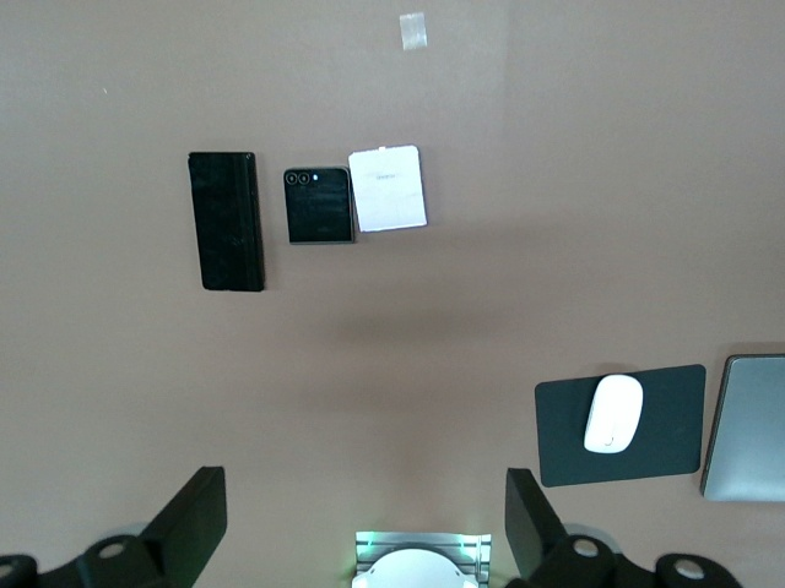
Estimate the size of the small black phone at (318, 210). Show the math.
Physical span ≈ 8.0 cm
Endpoints: (317, 168), (320, 243)
Apparent span = √((320 − 317)² + (243 − 168)²) = 75 px
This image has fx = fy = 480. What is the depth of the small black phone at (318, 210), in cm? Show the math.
Depth = focal length × physical span ÷ apparent span = 480 × 8.0 ÷ 75 = 51.2 cm
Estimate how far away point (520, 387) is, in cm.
59.0
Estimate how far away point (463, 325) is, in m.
0.566
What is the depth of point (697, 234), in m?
0.517
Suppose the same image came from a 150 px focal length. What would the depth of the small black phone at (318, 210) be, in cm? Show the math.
Depth = focal length × physical span ÷ apparent span = 150 × 8.0 ÷ 75 = 16.0 cm
